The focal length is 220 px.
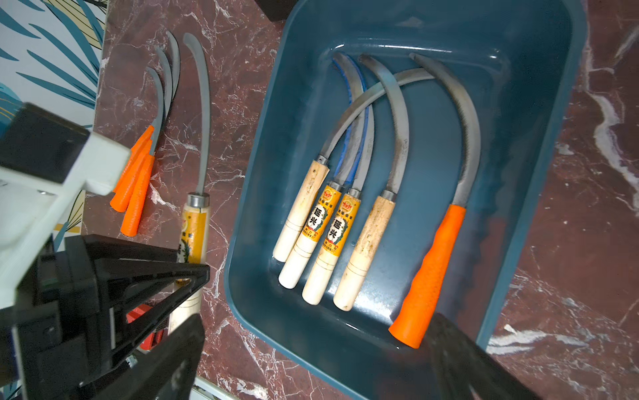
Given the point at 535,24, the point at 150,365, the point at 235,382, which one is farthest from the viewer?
the point at 235,382

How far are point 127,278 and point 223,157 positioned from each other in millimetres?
240

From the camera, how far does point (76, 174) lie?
0.123 meters

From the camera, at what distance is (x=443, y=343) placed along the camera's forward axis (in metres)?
0.086

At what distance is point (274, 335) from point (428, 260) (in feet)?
0.592

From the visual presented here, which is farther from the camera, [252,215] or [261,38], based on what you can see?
[261,38]

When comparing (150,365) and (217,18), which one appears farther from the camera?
(217,18)

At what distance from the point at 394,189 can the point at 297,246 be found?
0.131 meters

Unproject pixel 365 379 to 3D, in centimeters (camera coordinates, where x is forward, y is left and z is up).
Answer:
(21.6, -5.0, -16.3)

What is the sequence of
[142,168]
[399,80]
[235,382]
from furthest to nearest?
[142,168], [235,382], [399,80]

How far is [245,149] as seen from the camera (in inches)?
13.55

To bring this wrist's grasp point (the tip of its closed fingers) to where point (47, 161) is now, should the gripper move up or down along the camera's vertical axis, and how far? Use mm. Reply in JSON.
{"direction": "up", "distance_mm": 67}

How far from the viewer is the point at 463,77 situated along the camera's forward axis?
24.2 cm

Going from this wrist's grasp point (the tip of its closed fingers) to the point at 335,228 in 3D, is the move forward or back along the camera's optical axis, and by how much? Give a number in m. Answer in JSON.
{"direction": "forward", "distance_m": 0.164}

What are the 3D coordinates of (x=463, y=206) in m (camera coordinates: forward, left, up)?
(0.233, -0.155, -0.009)

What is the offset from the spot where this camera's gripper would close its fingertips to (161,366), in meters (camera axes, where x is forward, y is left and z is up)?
(-0.027, 0.047, 0.002)

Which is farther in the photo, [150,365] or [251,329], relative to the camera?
[251,329]

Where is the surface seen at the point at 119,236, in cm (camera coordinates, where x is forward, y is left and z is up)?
(44.0, 38.0, -7.2)

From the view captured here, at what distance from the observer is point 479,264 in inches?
8.07

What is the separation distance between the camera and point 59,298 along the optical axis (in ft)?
0.371

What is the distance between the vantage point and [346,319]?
0.269 m

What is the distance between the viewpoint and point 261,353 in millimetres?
321

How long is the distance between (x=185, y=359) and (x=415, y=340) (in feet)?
0.753

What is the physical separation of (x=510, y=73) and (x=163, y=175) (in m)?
0.506

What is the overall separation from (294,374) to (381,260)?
0.625ft

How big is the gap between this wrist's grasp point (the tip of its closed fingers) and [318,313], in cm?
20.1

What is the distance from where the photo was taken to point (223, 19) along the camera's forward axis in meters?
0.369
